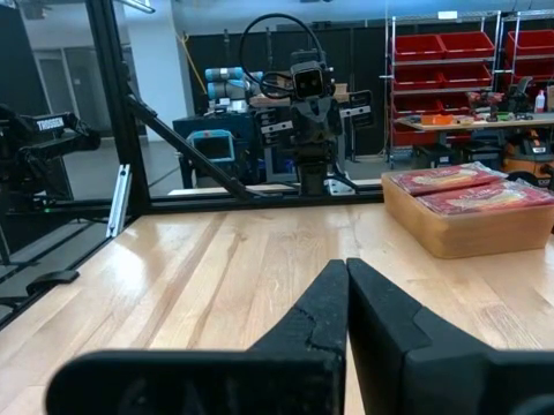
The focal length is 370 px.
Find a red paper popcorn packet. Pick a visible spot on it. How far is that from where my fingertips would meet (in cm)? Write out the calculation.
Where the fingertips would meet: pixel (342, 272), depth ≈ 10.9 cm
Red paper popcorn packet: pixel (506, 195), depth ≈ 52.9 cm
Ahead = object depth − fingertip depth = 52.9 − 10.9 = 42.0 cm
Right of the fingertips ≈ 27.5 cm
Down from the fingertips ≈ -3.8 cm
Total distance = √(ahead² + right² + down²) = √(42.0² + 27.5² + (-3.8)²) = 50.3 cm
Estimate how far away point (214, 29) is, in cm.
472.8
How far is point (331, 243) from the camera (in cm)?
57.3
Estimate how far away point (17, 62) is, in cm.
273.8
